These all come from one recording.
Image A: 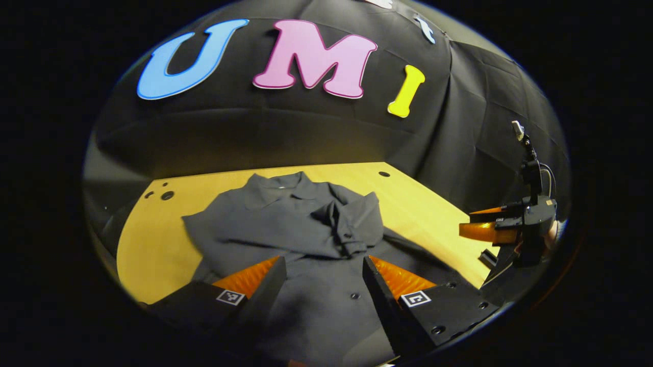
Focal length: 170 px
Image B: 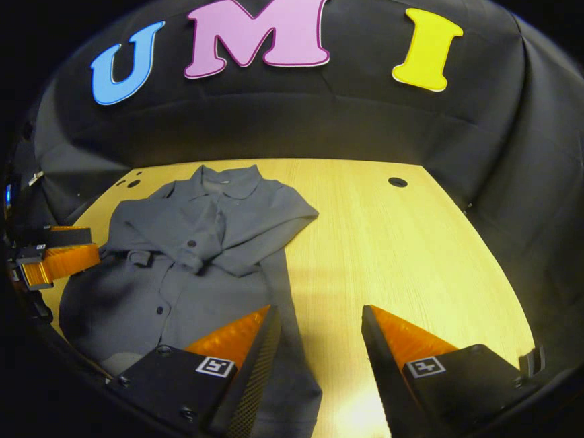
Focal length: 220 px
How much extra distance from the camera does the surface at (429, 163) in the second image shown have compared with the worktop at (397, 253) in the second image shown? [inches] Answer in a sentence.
The additional distance from the camera to the surface at (429, 163) in the second image shown, beyond the worktop at (397, 253) in the second image shown, is 10.4 inches.
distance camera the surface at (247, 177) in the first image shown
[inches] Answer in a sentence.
The camera depth at the surface at (247, 177) in the first image shown is 20.0 inches.
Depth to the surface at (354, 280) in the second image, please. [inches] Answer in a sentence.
Relative to the camera, the surface at (354, 280) in the second image sits at a depth of 11.5 inches.
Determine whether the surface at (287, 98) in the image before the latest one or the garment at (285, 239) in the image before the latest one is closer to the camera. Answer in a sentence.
Of the surface at (287, 98) in the image before the latest one and the garment at (285, 239) in the image before the latest one, the lower depth value goes to the garment at (285, 239) in the image before the latest one.
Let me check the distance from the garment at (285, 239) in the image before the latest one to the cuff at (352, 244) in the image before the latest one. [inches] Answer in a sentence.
The direct distance between the garment at (285, 239) in the image before the latest one and the cuff at (352, 244) in the image before the latest one works out to 4.2 inches.
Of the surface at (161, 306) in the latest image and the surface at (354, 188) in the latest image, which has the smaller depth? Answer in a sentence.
Comparing the surface at (161, 306) in the latest image with the surface at (354, 188) in the latest image, the nearer to the camera is the surface at (161, 306) in the latest image.
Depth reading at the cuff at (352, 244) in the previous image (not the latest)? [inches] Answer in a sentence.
The cuff at (352, 244) in the previous image (not the latest) appears at a camera distance of 9.8 inches.
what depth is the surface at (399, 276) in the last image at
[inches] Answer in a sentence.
The distance between the lens and the surface at (399, 276) in the last image is 11.3 inches.
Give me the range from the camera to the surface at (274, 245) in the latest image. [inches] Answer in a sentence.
The surface at (274, 245) in the latest image is at a depth of 13.3 inches.
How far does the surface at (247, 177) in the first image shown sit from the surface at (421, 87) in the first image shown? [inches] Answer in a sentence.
A string stretched from the surface at (421, 87) in the first image shown to the surface at (247, 177) in the first image shown would measure 34.5 inches.
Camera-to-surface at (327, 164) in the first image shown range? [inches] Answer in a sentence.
Relative to the camera, the surface at (327, 164) in the first image shown sits at a depth of 26.9 inches.
